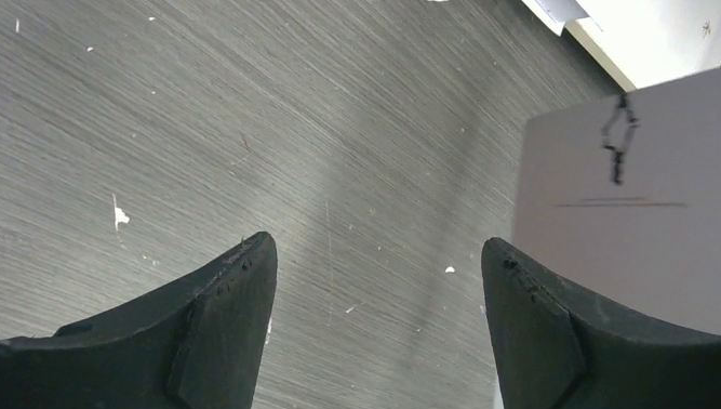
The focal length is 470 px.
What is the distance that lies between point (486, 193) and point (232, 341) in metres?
0.372

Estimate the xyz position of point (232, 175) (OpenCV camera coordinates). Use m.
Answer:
(-0.090, -0.021, 0.338)

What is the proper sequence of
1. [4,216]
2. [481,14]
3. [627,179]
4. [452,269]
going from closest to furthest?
1. [627,179]
2. [4,216]
3. [481,14]
4. [452,269]

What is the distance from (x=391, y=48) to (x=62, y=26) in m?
0.224

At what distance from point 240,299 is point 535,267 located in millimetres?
73

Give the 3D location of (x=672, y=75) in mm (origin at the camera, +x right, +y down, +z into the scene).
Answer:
(313, -130, 446)

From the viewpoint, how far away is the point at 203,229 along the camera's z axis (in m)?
0.335

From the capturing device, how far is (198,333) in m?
0.090

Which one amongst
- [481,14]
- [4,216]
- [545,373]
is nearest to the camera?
[545,373]

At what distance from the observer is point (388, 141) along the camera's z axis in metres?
0.389

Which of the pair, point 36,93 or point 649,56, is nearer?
point 36,93

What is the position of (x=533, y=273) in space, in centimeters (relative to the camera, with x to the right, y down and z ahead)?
(4.1, 1.6, 10.9)

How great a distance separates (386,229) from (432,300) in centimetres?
9.0

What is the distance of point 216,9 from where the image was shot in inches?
12.33

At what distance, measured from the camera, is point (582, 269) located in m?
0.278

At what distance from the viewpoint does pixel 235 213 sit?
1.125 feet

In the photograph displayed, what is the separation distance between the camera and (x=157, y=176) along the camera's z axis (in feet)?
1.036

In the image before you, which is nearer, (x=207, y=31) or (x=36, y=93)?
(x=36, y=93)

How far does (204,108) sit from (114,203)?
0.277 ft

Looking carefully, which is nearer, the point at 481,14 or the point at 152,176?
the point at 152,176

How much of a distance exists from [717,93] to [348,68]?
240 mm

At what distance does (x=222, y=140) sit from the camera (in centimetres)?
33.0

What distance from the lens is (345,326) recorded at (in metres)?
0.402
